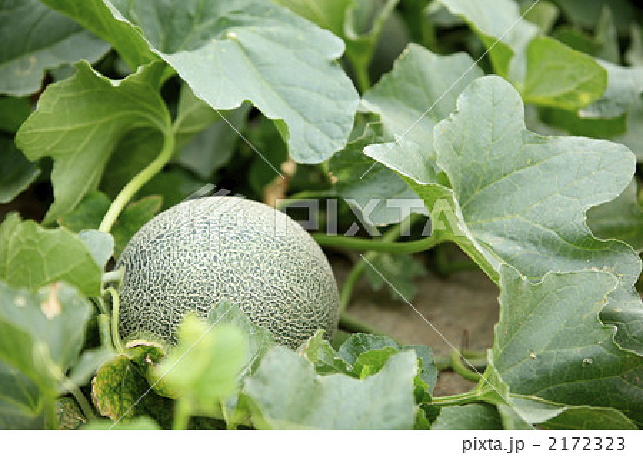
Roughly how long would you say the small unripe melon located at (225, 270) is (mm)? Roughly is fine. Number only.
128
Which has the larger distance to the camera, the green leaf located at (330, 395) or the leaf stem located at (137, 183)?
leaf stem
gripper aperture needed for the leaf stem located at (137, 183) (mm)? Roughly is fine. Number only.
8
Give the 3D distance separating the green leaf located at (330, 395) and the leaf stem located at (137, 183). I need it in mm. Roughly is fine. Number only.
260
